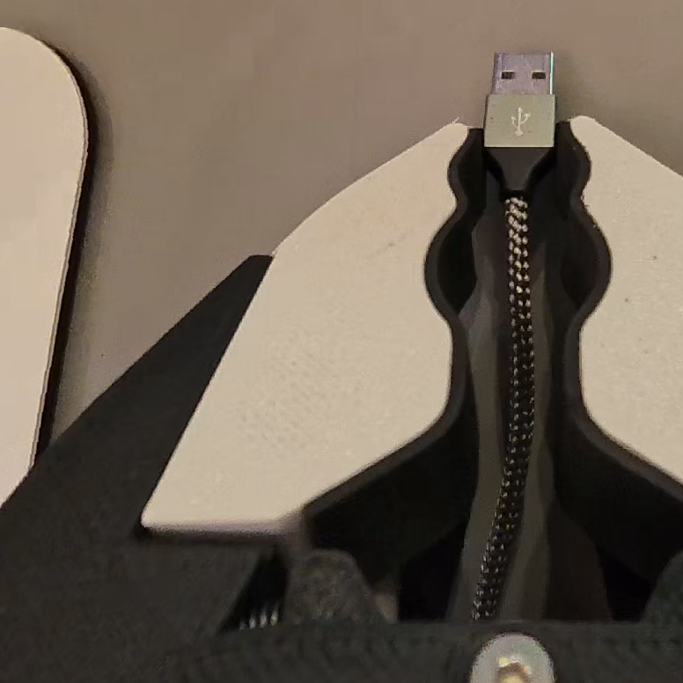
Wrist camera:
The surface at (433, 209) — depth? 10.0 centimeters
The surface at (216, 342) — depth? 8.8 centimeters
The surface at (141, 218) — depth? 17.2 centimeters
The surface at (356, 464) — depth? 7.3 centimeters
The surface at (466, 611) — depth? 14.8 centimeters
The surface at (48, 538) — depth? 7.4 centimeters
